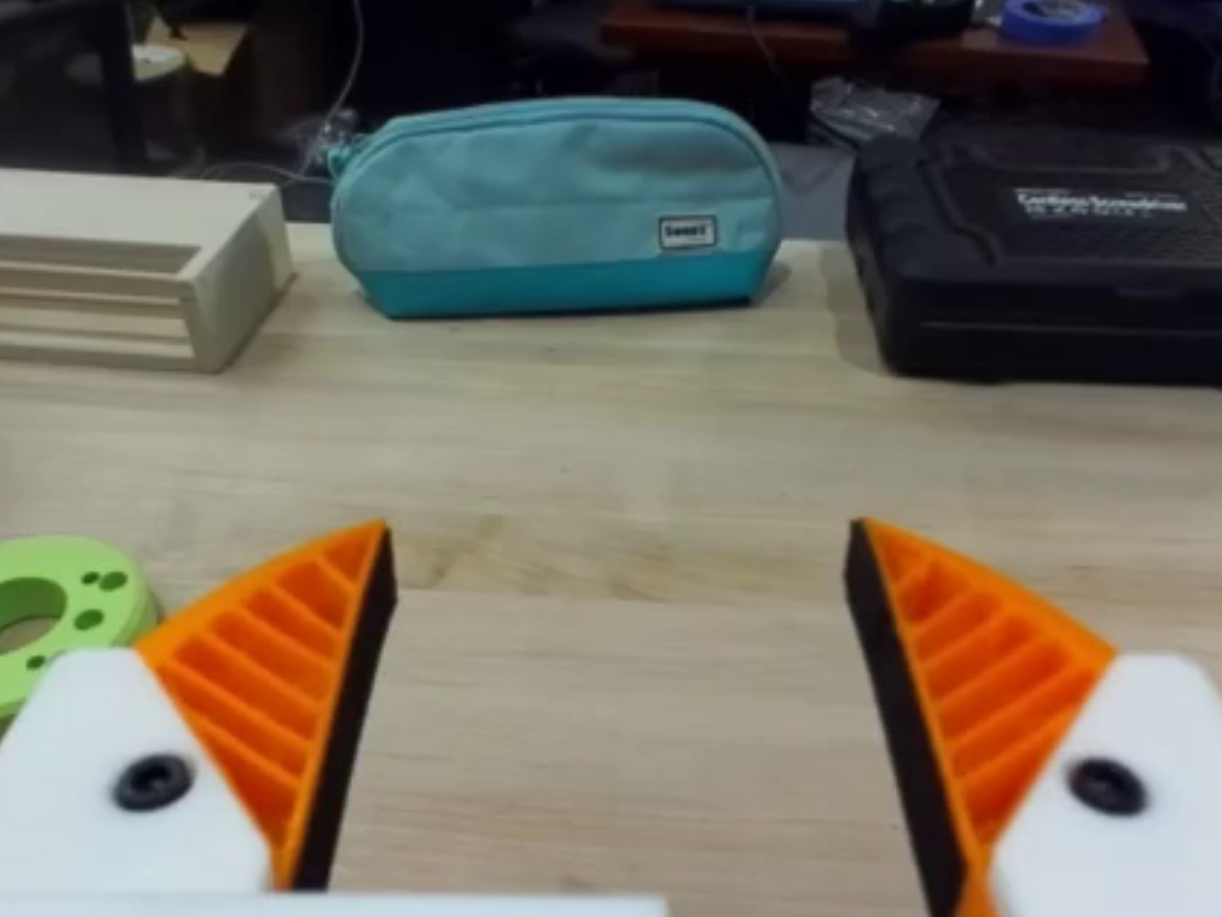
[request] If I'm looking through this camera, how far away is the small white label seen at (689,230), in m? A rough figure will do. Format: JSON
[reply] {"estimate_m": 0.56}
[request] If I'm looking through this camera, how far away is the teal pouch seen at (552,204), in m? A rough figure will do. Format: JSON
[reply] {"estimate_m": 0.55}
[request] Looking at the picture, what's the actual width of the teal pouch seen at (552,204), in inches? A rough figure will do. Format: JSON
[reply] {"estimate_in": 4}
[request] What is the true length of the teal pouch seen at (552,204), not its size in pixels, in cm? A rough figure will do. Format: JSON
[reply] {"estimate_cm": 24}
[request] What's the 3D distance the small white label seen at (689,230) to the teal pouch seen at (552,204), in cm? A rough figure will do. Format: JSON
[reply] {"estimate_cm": 7}
